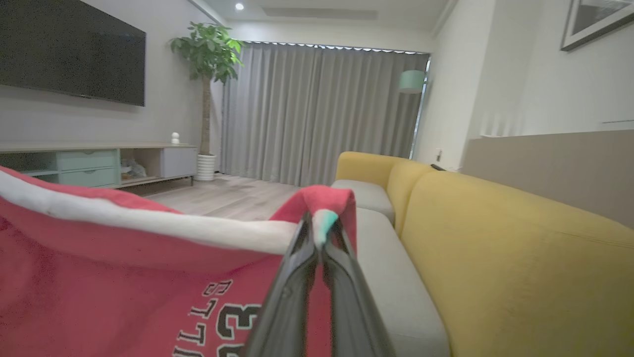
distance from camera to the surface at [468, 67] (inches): 67.6
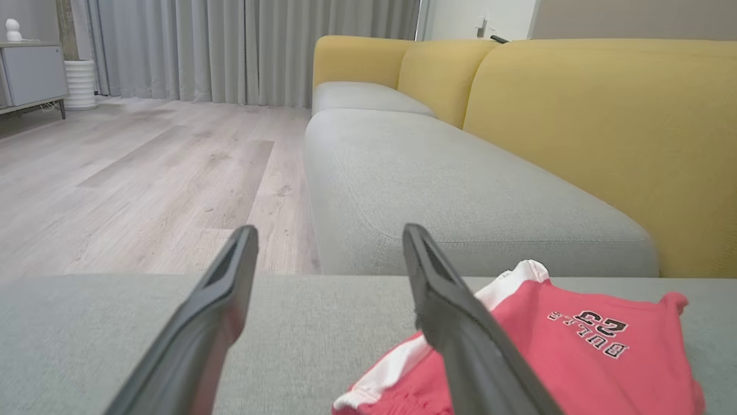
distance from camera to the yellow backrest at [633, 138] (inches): 31.7
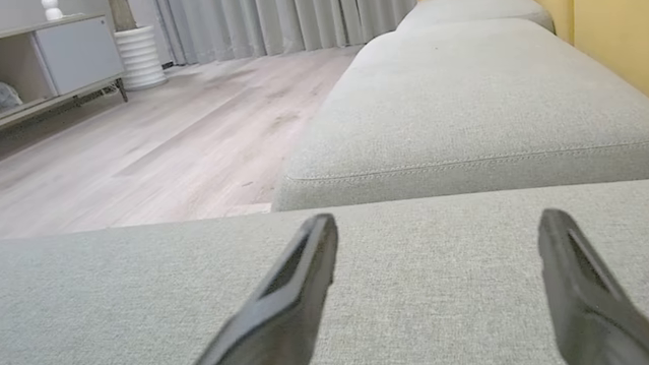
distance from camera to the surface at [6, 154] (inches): 97.9
